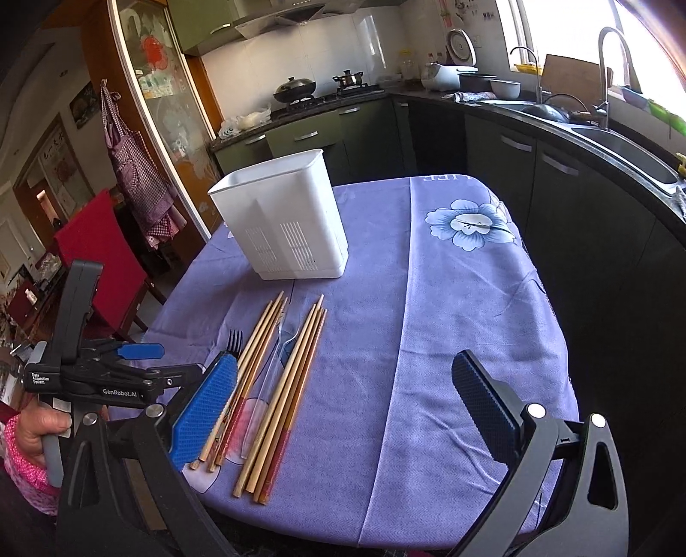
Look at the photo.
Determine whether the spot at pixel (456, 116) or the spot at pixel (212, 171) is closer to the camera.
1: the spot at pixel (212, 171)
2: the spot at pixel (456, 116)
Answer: 2
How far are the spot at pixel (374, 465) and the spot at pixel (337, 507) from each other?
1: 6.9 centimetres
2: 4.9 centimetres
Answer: 2
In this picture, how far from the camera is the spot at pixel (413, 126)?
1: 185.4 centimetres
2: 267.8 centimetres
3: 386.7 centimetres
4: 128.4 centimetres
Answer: 4
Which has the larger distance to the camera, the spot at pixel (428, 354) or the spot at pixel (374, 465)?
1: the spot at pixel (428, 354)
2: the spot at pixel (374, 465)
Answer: 1
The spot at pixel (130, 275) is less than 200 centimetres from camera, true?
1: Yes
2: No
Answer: 1
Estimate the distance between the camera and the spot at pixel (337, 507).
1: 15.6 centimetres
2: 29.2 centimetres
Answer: 1
